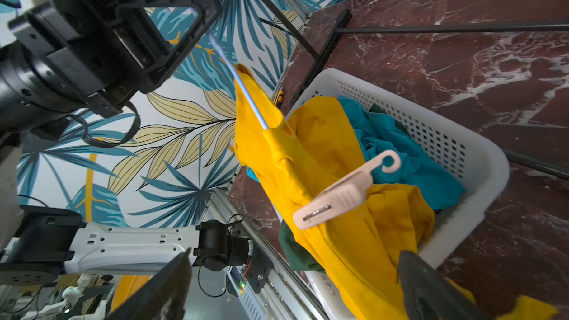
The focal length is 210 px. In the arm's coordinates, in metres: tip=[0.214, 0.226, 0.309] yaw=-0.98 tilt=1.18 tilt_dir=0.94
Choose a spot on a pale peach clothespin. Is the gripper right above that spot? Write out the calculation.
Pale peach clothespin: pixel (341, 198)
Where the gripper would land: (435, 284)
Offset right in the image ~ 0.007 m (measured in the arm's xy plane; from this camera angle, the point appears left of the landing spot)
Offset up in the image ~ 0.037 m
Image right, in the arm's axes = (cos(yaw), sin(yaw)) = (cos(-0.98), sin(-0.98)) = (0.557, -0.830)
Image up, in the arm's axes = (-sin(yaw), cos(yaw)) = (0.830, 0.557)
Move = offset right * image right + offset up * image up = 0.007 * (0.557, -0.830) + 0.037 * (0.830, 0.557) = (0.035, 0.015) m
New position = tip + move = (0.214, 0.226) + (0.035, 0.015) = (0.249, 0.241) m
Distance to move = sqrt(0.035**2 + 0.015**2) = 0.038 m
Lined up (within 0.02 m)? 0.038 >= 0.02, so no
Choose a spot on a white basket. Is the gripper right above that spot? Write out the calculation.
White basket: pixel (470, 156)
Where the gripper would land: (435, 284)
Offset right in the image ~ 0.090 m
Offset up in the image ~ 0.114 m
Image right, in the arm's axes = (cos(yaw), sin(yaw)) = (cos(-0.98), sin(-0.98)) = (0.557, -0.830)
Image up, in the arm's axes = (-sin(yaw), cos(yaw)) = (0.830, 0.557)
Move = offset right * image right + offset up * image up = 0.090 * (0.557, -0.830) + 0.114 * (0.830, 0.557) = (0.145, -0.011) m
New position = tip + move = (0.214, 0.226) + (0.145, -0.011) = (0.359, 0.215) m
Distance to move = sqrt(0.145**2 + (-0.011)**2) = 0.145 m
Lined up (within 0.02 m)? 0.145 >= 0.02, so no
